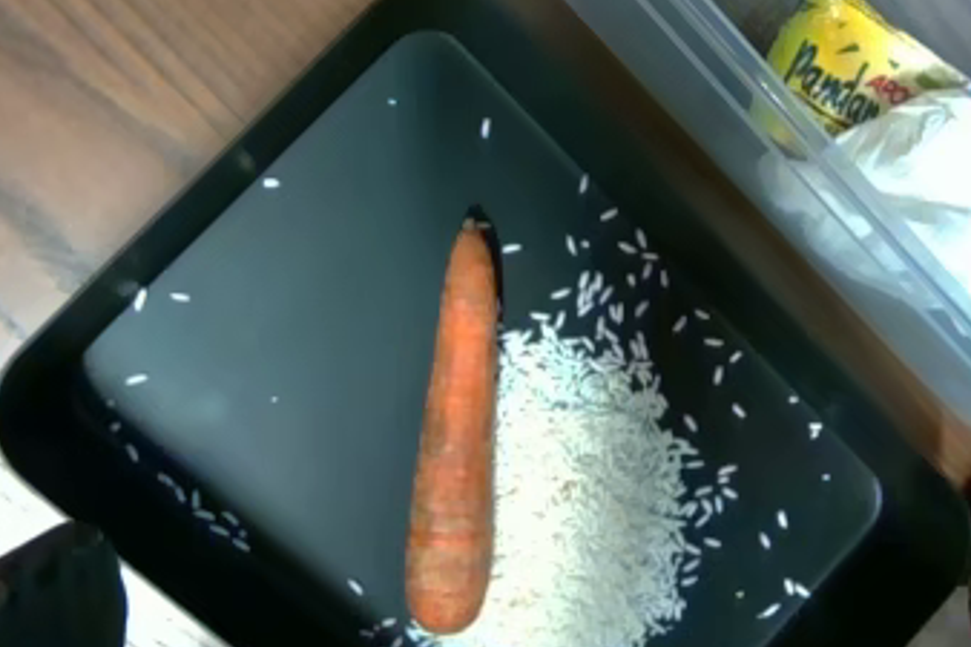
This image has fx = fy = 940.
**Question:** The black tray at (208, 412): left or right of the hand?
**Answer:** Left

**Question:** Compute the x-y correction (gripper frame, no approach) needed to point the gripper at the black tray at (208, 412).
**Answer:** 10.4 cm to the left; 10.8 cm down

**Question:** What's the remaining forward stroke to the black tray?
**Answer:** 17.0 cm

